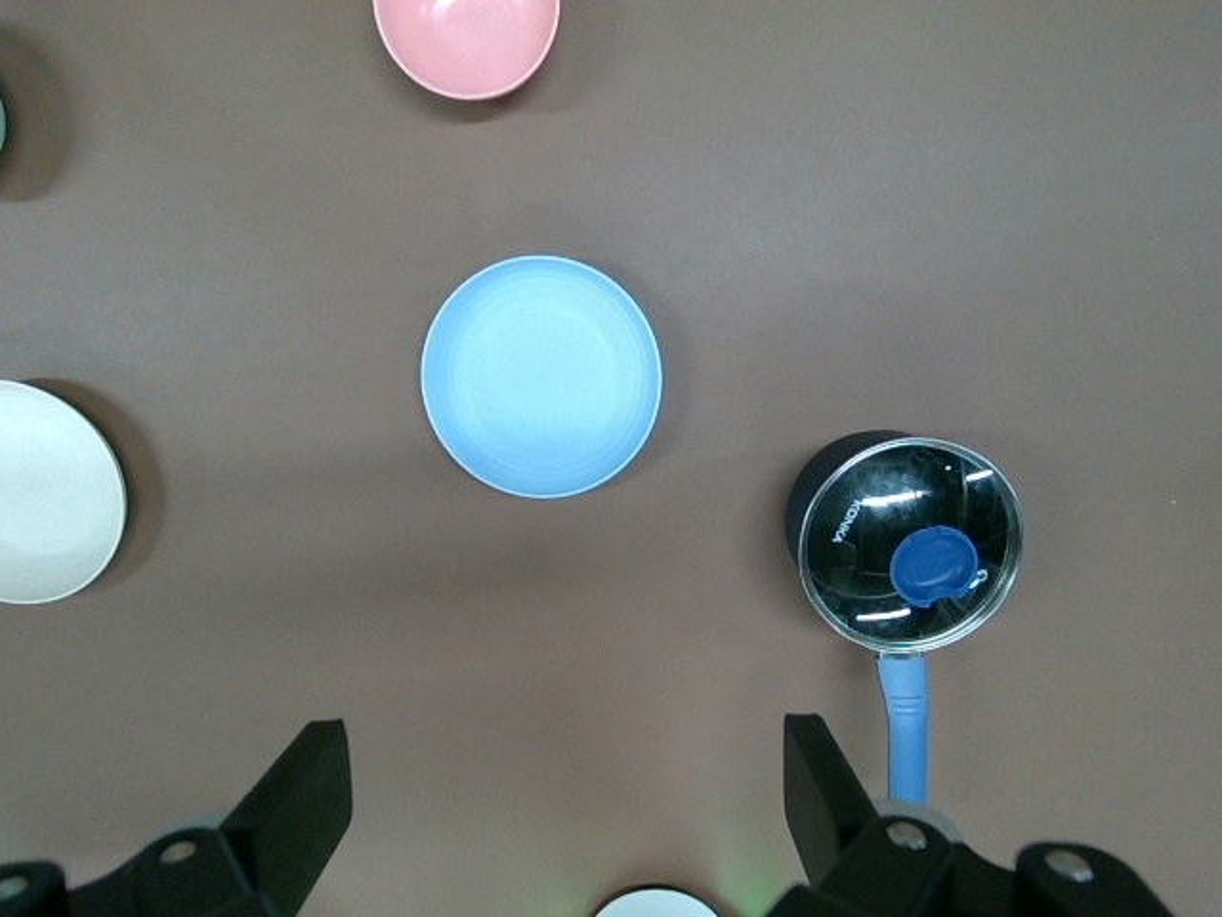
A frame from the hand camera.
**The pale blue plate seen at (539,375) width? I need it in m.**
That'd be about 0.199 m.

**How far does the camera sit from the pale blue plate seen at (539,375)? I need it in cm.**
It's 62.5 cm away.

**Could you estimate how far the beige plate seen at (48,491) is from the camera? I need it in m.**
Looks like 0.629 m.

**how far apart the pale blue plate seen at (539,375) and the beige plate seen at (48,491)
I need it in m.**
It comes to 0.435 m.

